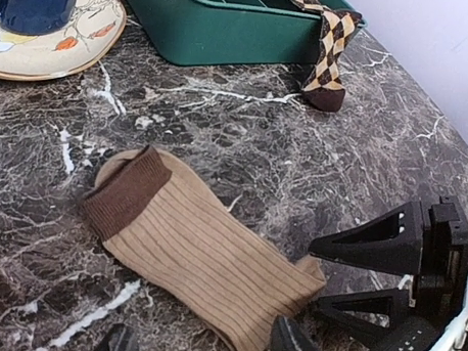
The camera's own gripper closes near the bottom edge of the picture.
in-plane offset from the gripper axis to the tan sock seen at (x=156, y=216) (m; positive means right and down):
(-0.029, 0.042)
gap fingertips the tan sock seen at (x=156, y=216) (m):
0.134
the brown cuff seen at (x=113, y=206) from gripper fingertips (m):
0.128
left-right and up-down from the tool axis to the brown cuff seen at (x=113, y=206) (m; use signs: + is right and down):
(-0.053, 0.028)
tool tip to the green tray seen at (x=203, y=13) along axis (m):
0.253
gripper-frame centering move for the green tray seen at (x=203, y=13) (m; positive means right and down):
(0.002, -0.078)
